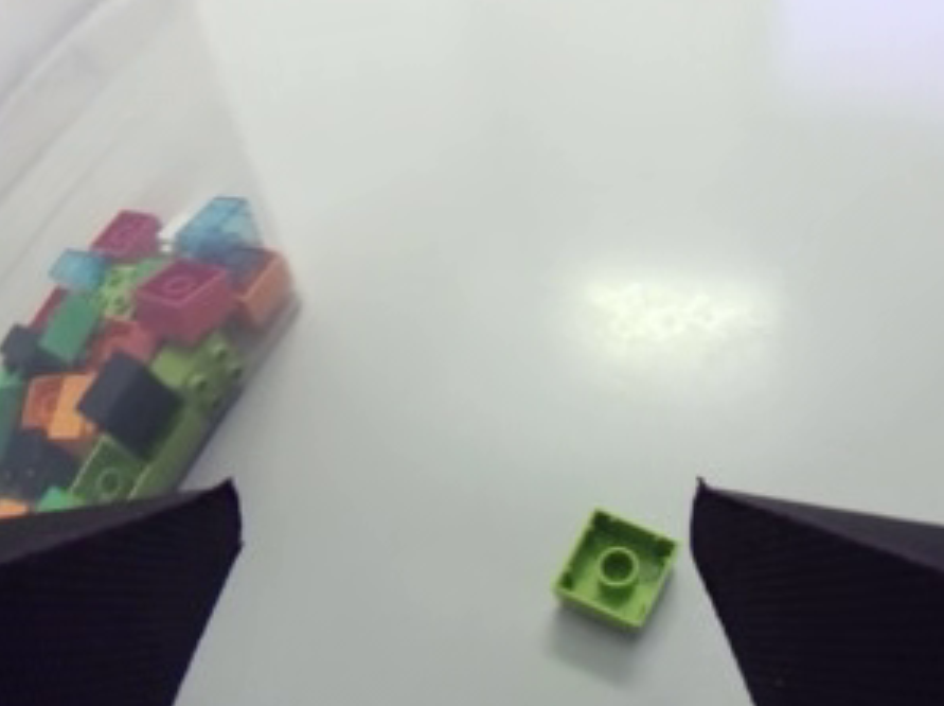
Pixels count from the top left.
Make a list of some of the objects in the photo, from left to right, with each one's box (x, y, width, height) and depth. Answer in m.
black toy brick: [0, 324, 64, 54], 0.189 m
orange toy brick: [19, 375, 45, 54], 0.203 m
lime green toy brick: [41, 293, 61, 73], 0.209 m
translucent blue toy brick: [48, 248, 60, 45], 0.204 m
orange toy brick: [48, 372, 51, 83], 0.219 m
lime green toy brick: [70, 436, 76, 70], 0.247 m
black toy brick: [76, 353, 108, 105], 0.244 m
lime green toy brick: [95, 254, 77, 64], 0.223 m
lime green toy brick: [130, 404, 83, 95], 0.283 m
lime green toy brick: [149, 331, 93, 86], 0.286 m
translucent blue toy brick: [175, 197, 86, 67], 0.269 m
orange toy brick: [238, 251, 54, 77], 0.310 m
lime green toy brick: [556, 512, 121, 118], 0.227 m

